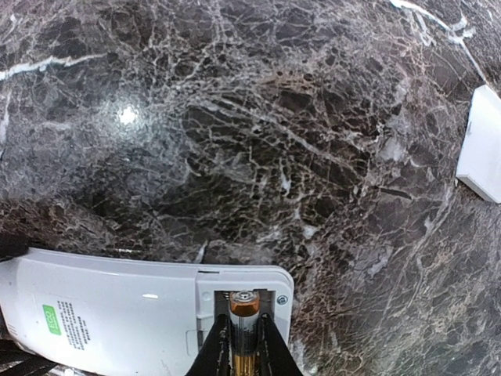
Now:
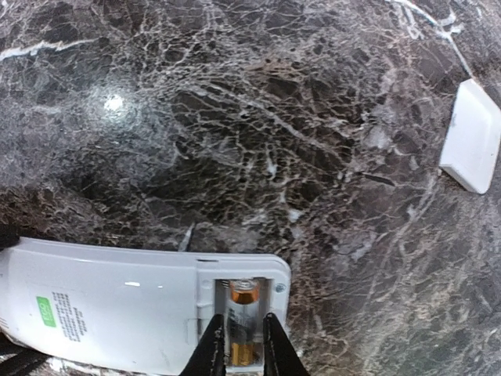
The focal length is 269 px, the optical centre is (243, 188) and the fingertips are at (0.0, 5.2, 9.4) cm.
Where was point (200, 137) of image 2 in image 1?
[212, 153]
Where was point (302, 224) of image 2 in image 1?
[317, 240]
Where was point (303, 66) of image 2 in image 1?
[315, 78]
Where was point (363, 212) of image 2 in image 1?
[379, 227]
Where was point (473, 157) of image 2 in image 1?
[489, 166]
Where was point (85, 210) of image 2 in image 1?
[97, 227]
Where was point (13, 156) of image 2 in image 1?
[24, 172]
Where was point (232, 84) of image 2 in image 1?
[243, 98]
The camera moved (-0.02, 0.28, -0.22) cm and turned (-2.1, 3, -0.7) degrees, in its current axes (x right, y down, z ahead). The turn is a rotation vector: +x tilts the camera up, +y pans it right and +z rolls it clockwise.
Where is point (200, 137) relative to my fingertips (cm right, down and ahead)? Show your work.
Same point in image 1: (212, 153)
Lens distortion: small
With the camera's turn undone = (212, 153) rotated by (2.1, -3, 0.7) degrees = (198, 142)
Shift in y = 142 - 137 = 5 px, too small to triangulate
Estimated depth ≈ 10.4 cm
Right of the camera = (x - centre x) × depth / focal length = (200 - 243) × 10.4 / 269 = -1.7 cm
Down from the camera = (y - centre y) × depth / focal length = (137 - 188) × 10.4 / 269 = -2.0 cm
Offset = (right, down, depth) - fingertips = (-1.7, -2.0, 10.4) - (0.0, 5.2, 9.4) = (-1.7, -7.2, 1.0) cm
If I closed now, would that point be between the fingertips? no
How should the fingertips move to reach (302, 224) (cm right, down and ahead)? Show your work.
Same point in image 1: (317, 240)
Lens distortion: small
With the camera's turn undone = (317, 240) rotated by (2.1, -3, 0.7) degrees = (301, 230)
Shift in y = 230 - 224 = 6 px, too small to triangulate
Estimated depth ≈ 10.9 cm
Right of the camera = (x - centre x) × depth / focal length = (302 - 243) × 10.9 / 269 = 2.4 cm
Down from the camera = (y - centre y) × depth / focal length = (224 - 188) × 10.9 / 269 = 1.5 cm
Offset = (right, down, depth) - fingertips = (2.4, 1.5, 10.9) - (0.0, 5.2, 9.4) = (2.4, -3.7, 1.5) cm
If I closed now, would that point be between the fingertips? no
